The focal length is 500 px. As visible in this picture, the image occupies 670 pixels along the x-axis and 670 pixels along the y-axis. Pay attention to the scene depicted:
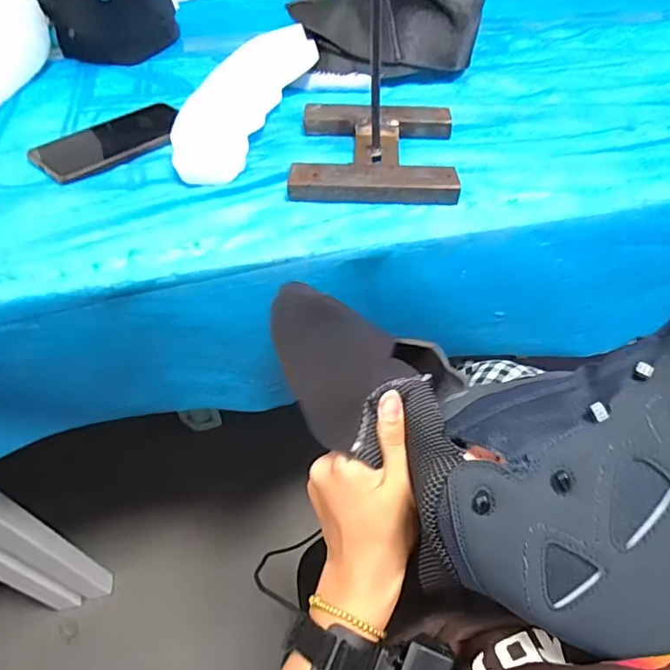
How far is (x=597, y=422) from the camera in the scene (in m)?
0.252

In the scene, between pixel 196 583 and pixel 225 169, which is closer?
pixel 225 169

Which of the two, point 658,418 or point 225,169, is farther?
point 225,169

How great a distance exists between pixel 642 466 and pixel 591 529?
41 millimetres

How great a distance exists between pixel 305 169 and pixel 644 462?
0.391 metres

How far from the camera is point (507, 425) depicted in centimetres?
27.6

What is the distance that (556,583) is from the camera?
0.240m

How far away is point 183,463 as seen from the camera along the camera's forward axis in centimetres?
110.3

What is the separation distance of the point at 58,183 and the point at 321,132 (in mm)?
273

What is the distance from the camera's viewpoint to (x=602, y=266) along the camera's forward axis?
1.722 ft

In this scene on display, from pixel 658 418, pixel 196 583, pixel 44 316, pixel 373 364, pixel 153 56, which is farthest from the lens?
pixel 196 583

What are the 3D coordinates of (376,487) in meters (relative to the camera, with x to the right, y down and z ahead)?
(0.027, 0.097, 0.306)

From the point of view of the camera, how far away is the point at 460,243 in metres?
0.462

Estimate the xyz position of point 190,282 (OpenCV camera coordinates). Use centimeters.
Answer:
(-12.0, -4.2, 44.3)

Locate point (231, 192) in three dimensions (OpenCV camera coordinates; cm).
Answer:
(-9.6, -13.4, 50.4)

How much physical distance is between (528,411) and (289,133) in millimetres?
435

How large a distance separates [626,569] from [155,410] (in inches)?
20.13

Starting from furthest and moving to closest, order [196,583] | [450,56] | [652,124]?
[196,583] → [450,56] → [652,124]

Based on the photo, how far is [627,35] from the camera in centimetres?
78.3

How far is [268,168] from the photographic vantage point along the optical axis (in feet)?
1.732

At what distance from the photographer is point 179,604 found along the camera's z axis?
1.014 meters

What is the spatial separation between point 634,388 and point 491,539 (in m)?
0.113

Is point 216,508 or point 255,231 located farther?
point 216,508
